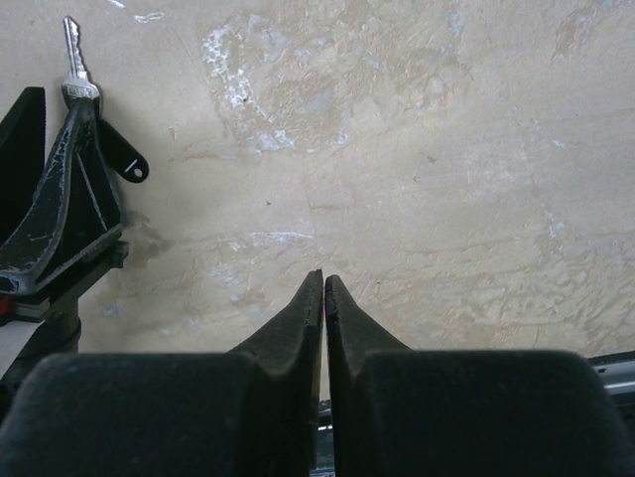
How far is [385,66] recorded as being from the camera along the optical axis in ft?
0.693

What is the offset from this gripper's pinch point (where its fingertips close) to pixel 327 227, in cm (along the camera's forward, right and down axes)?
(11.2, 0.4, -2.7)

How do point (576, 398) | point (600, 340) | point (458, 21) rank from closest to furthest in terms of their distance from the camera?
point (576, 398)
point (458, 21)
point (600, 340)

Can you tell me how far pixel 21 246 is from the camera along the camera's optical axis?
18.0cm

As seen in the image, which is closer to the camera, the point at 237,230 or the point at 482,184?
the point at 482,184

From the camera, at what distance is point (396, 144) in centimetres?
23.1

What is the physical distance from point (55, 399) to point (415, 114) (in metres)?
0.221

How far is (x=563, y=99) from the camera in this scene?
0.688ft

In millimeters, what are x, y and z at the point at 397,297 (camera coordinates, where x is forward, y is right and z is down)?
(283, 53, 39)

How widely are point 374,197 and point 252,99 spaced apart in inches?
3.72

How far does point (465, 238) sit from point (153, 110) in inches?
8.39

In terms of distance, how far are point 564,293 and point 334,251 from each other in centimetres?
16.2

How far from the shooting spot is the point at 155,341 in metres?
0.332

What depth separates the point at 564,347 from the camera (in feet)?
0.941

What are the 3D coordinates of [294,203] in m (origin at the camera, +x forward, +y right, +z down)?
(0.256, -0.020, -0.026)

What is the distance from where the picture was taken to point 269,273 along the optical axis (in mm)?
285

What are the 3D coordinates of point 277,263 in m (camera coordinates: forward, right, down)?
(0.281, -0.034, 0.014)

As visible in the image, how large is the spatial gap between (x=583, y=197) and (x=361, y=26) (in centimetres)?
16.5

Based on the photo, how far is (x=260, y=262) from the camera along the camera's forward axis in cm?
28.2

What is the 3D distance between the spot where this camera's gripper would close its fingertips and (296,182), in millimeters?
115

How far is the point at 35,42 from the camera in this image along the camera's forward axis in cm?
22.4

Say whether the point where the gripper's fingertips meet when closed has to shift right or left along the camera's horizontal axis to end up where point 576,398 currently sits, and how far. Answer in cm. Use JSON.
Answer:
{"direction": "right", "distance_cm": 2.2}

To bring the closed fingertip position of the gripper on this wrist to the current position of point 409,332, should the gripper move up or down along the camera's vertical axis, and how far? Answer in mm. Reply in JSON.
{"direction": "down", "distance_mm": 52}

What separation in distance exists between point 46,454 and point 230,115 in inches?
8.91

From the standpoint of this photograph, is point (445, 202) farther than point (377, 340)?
Yes

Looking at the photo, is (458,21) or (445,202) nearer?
(458,21)

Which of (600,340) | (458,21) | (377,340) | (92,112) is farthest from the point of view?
(600,340)
